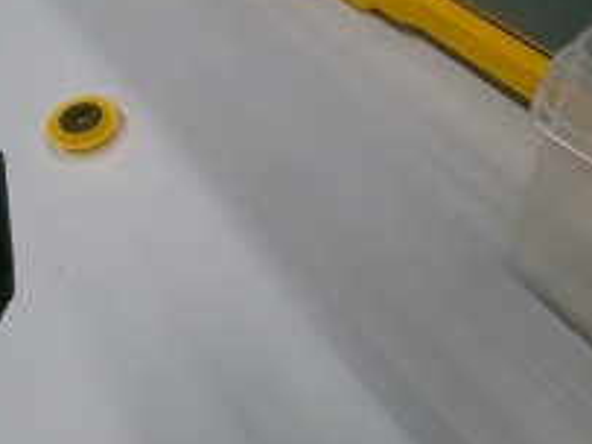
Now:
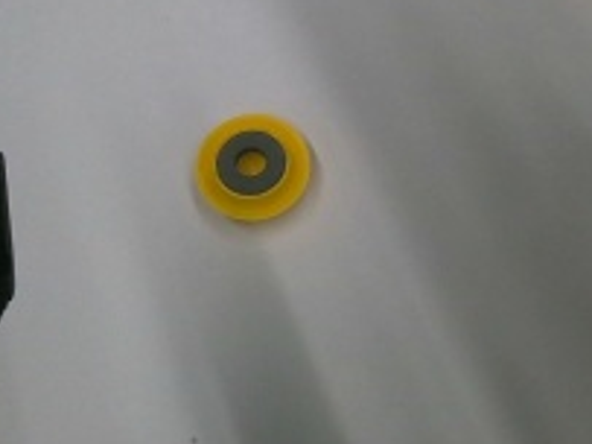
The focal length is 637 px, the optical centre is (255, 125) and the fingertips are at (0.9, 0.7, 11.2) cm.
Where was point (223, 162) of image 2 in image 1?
[64, 120]
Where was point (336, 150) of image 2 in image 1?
[137, 114]
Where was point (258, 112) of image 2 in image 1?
[85, 94]
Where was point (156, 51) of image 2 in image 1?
[15, 78]
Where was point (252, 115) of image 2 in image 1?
[82, 96]
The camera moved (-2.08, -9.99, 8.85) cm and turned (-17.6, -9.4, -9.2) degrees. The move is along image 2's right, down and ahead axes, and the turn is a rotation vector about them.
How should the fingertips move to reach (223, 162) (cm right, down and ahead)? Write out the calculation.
Same point in image 1: (64, 120)
Lens distortion: small
With the camera's turn undone = (64, 120) rotated by (17.6, 9.4, 9.2) degrees = (186, -102)
Disparity in y = -102 - 162 = -264 px
Pixels from centre = -102 - 125 = -227 px
Depth = (focal length × move down - pixels from centre × move ahead) / disparity = (637 × (-9.99) - (-227) × 8.85) / (-264) = (-6363.63 - (-2008.95)) / (-264) = -4354.68 / (-264) = 16.5 cm
Right of the camera = (x - centre x) × depth / focal length = (223 - 255) × 16.5 / 637 = -0.8 cm
Down from the camera = (y - centre y) × depth / focal length = (162 - 125) × 16.5 / 637 = 1.0 cm
From the fingertips = (right, down, depth) - fingertips = (-0.8, 1.0, 16.5) - (0.9, 0.7, 11.2) = (-1.7, 0.3, 5.3) cm
Is that point where the fingertips would close? no
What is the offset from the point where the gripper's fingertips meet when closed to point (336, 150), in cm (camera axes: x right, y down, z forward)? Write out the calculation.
Same point in image 1: (137, 114)
Lens distortion: small
With the camera's turn undone = (137, 114) rotated by (17.6, 9.4, 9.2) degrees = (259, -98)
Disparity in y = -98 - 150 = -248 px
Pixels from centre = -98 - 125 = -223 px
Depth = (focal length × move down - pixels from centre × move ahead) / disparity = (637 × (-9.99) - (-223) × 8.85) / (-248) = (-6363.63 - (-1973.55)) / (-248) = -4390.08 / (-248) = 17.7 cm
Right of the camera = (x - centre x) × depth / focal length = (336 - 255) × 17.7 / 637 = 2.3 cm
Down from the camera = (y - centre y) × depth / focal length = (150 - 125) × 17.7 / 637 = 0.7 cm
From the fingertips = (right, down, depth) - fingertips = (2.3, 0.7, 17.7) - (0.9, 0.7, 11.2) = (1.4, 0.0, 6.5) cm
Is that point where the fingertips would close? no
